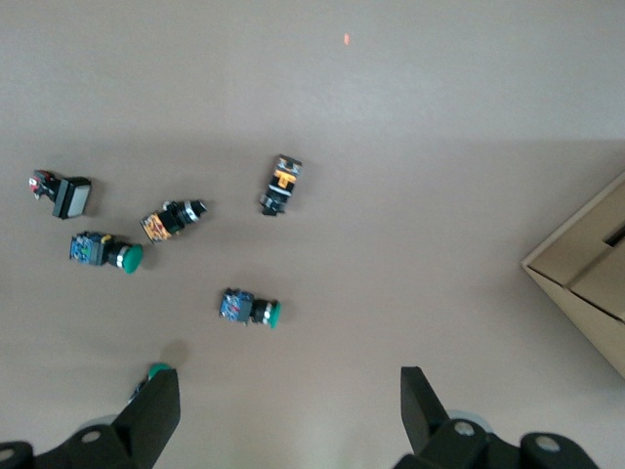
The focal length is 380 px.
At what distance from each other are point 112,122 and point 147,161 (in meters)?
0.059

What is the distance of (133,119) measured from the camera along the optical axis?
45.2 cm

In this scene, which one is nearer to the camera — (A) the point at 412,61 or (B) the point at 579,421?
(A) the point at 412,61

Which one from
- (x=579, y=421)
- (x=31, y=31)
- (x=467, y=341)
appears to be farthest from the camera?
(x=579, y=421)

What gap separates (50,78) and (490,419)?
2.576 ft

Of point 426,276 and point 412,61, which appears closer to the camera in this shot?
point 412,61

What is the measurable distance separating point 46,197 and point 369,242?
41.9 cm

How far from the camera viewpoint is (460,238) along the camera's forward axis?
20.43 inches

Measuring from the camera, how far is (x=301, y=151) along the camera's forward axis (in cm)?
47.4

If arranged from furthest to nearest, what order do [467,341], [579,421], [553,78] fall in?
[579,421] → [467,341] → [553,78]

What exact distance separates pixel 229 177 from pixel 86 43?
216 mm

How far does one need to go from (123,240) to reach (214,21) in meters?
0.294

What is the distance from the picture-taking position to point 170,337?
1.764 feet

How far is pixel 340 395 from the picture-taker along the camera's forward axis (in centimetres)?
58.2

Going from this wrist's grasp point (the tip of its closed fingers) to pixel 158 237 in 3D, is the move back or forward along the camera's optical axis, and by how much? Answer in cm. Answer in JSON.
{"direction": "forward", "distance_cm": 30.6}

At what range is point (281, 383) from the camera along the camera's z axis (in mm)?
570

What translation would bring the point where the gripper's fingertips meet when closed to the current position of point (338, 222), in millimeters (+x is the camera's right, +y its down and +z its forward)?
(42, -78, 339)

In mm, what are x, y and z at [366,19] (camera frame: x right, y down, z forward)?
(60, -252, 435)

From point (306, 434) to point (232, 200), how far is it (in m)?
0.390

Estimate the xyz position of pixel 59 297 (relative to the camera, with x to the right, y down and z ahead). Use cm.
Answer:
(-34.9, 8.4, 51.1)

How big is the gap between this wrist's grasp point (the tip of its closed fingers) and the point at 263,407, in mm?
470

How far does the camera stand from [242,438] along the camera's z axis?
0.595 meters

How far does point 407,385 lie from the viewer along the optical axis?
0.138m

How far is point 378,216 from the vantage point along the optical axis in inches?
19.81

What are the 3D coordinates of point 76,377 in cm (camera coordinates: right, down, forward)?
(-34.9, 20.8, 54.9)

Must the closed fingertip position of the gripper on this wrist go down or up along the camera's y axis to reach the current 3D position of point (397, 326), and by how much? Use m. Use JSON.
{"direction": "down", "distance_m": 0.073}

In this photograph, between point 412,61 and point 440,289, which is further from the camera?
point 440,289
